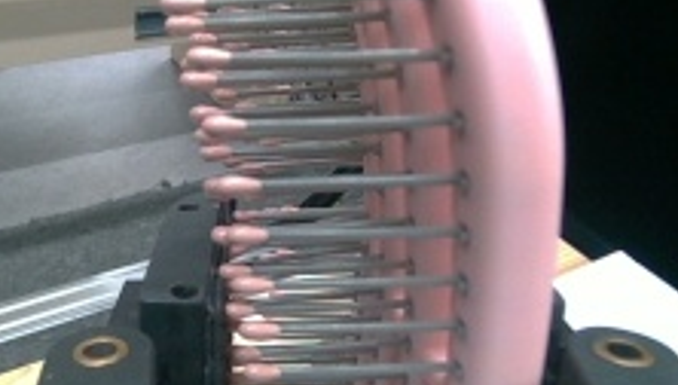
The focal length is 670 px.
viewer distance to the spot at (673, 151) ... 109.6 cm.
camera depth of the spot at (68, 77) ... 184.4 cm.
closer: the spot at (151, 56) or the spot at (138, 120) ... The spot at (138, 120).
